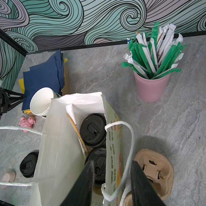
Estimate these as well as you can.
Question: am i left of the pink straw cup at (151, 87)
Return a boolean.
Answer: true

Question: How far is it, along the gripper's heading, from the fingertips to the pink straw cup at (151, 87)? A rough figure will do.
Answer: 26 cm

